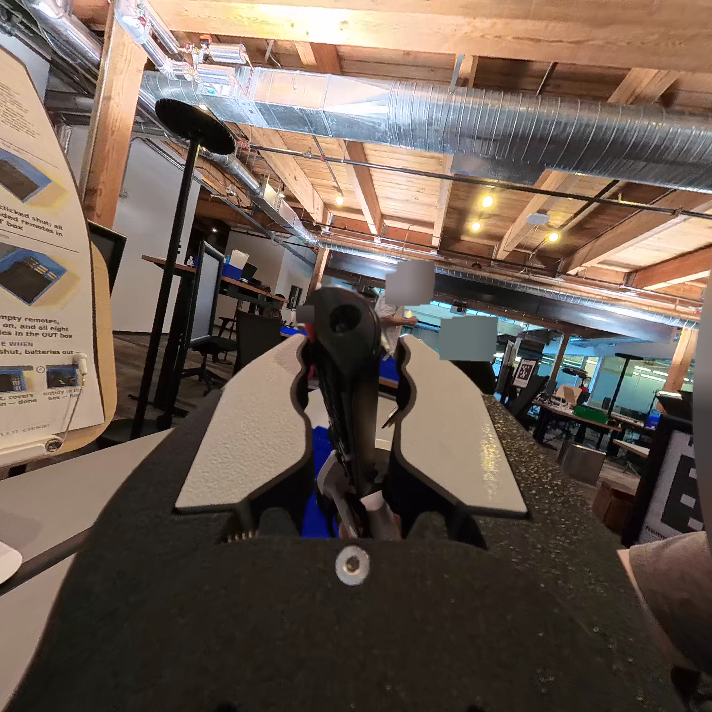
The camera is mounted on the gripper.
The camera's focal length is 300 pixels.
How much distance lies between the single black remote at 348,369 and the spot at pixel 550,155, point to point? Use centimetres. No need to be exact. About 283 centimetres.
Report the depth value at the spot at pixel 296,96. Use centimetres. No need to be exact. Around 234 centimetres.
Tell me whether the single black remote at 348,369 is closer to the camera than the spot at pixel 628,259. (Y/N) Y
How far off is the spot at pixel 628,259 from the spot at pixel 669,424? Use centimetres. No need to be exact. Somewhere around 591 centimetres.
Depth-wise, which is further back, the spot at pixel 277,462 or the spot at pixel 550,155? The spot at pixel 550,155 is the more distant one.
